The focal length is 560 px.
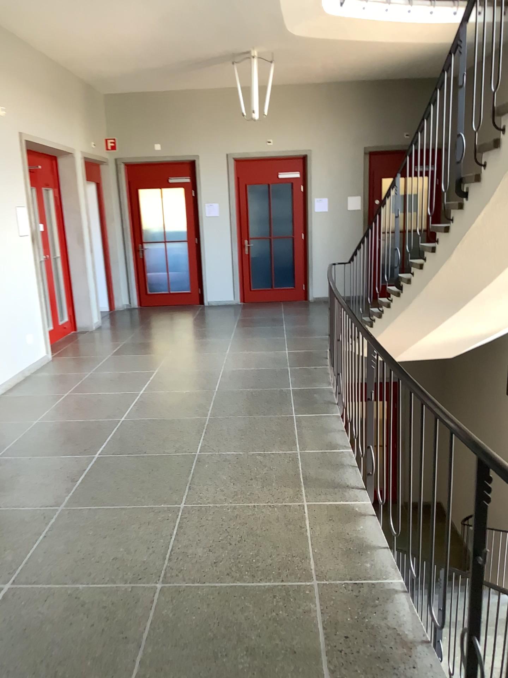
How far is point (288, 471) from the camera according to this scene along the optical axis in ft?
11.6

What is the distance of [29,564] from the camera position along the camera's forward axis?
8.71 ft

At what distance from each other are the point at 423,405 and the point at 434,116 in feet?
9.11

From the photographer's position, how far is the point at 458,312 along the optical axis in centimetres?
481

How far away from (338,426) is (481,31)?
2.68 m

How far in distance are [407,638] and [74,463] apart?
2.39 metres

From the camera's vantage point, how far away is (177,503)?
10.4 feet

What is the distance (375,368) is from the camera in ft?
9.74

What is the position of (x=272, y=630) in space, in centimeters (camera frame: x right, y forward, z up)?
(8, 220, -117)

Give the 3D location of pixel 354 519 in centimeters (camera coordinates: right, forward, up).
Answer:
(54, 297, -99)

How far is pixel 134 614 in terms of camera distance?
7.57ft

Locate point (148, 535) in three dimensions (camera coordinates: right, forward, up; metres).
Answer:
(-0.53, 2.87, -1.04)

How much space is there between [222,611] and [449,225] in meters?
2.84

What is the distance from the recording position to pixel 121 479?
11.4 ft

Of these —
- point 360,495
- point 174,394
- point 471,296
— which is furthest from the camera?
point 174,394

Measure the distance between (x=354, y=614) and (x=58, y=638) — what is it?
1.17 meters

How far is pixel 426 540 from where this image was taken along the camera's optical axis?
2100mm

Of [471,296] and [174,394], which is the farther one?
[174,394]

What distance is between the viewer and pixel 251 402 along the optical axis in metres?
4.73

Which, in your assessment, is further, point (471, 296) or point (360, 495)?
point (471, 296)

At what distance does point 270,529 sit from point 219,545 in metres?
0.28

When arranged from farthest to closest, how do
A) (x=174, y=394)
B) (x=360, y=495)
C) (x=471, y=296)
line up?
(x=174, y=394) → (x=471, y=296) → (x=360, y=495)
